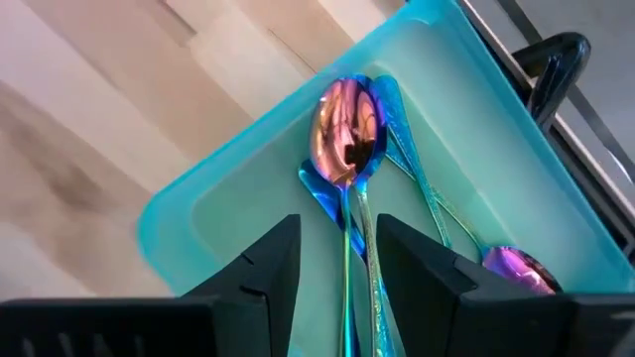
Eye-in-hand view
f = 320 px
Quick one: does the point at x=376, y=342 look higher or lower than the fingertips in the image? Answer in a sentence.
In the image, the point at x=376, y=342 appears lower than the fingertips.
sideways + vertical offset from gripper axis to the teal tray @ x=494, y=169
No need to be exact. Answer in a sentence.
Aligning the claw with the teal tray @ x=494, y=169 in the gripper's own frame takes 12 centimetres right and 2 centimetres down.
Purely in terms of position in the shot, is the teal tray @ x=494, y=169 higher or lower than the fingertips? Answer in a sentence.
The teal tray @ x=494, y=169 is higher in the shot.
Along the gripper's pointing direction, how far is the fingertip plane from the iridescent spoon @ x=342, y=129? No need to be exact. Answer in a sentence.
Projected onto the approach axis, the distance from the fingertips to the iridescent spoon @ x=342, y=129 comes to 9 centimetres.
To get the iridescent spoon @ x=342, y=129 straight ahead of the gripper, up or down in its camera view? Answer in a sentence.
To be aimed dead at the iridescent spoon @ x=342, y=129, I should move in my camera view up.
